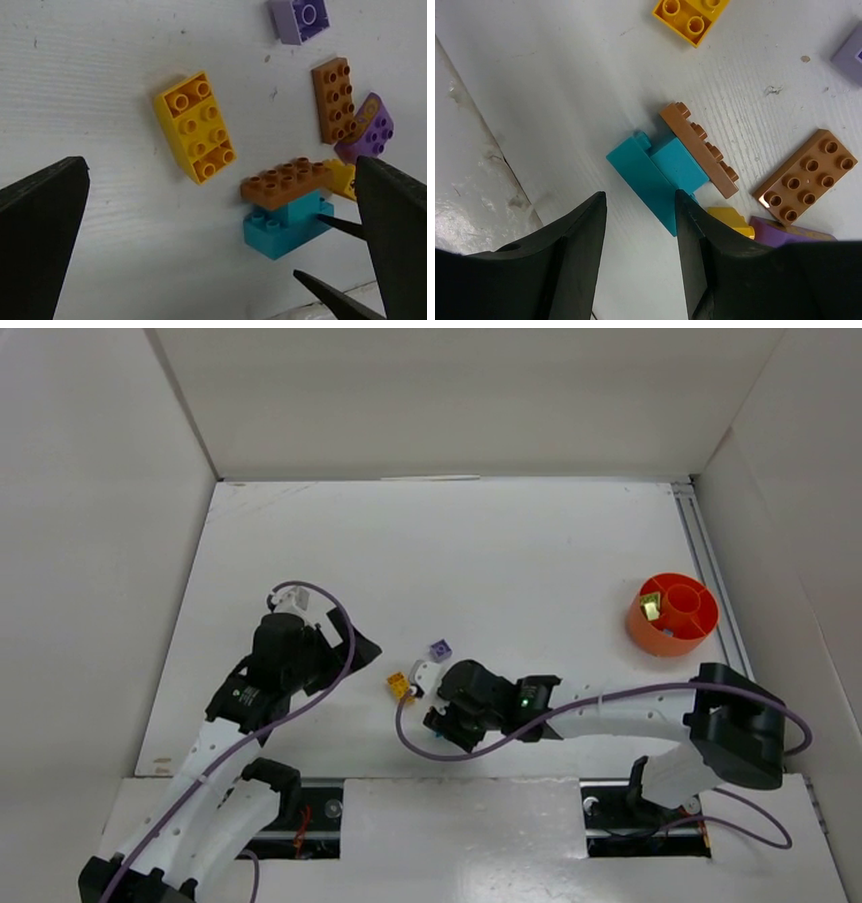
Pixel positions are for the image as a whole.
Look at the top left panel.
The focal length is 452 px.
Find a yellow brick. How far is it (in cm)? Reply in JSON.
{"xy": [197, 126], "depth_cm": 26.1}
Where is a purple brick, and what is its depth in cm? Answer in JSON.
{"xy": [299, 14], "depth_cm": 29.9}
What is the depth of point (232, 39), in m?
0.293
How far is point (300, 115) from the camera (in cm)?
34.6
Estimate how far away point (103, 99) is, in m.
0.246
